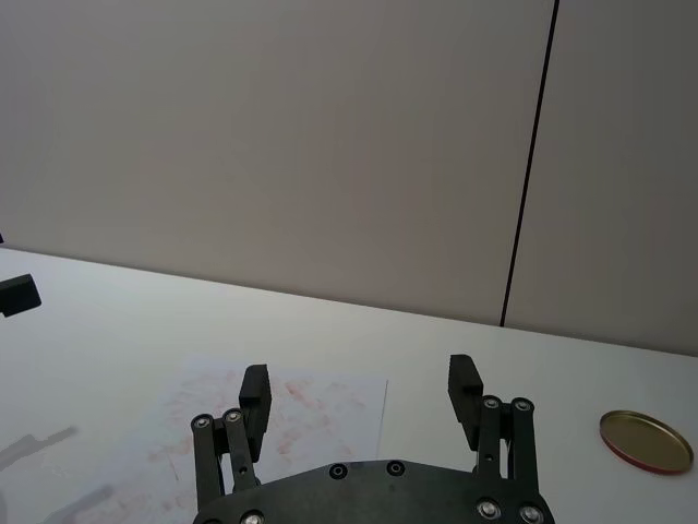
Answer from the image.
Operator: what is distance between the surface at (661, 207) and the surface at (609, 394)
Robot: Roughly 19.3 centimetres
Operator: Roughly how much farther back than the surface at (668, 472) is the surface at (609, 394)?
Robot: Roughly 8.5 centimetres
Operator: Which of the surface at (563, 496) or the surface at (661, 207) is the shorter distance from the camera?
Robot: The surface at (563, 496)
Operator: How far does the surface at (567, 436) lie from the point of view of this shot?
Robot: Roughly 36.4 centimetres
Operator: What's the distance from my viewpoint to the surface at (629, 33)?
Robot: Roughly 37.9 centimetres
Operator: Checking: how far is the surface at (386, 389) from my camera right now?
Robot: Roughly 41.5 centimetres
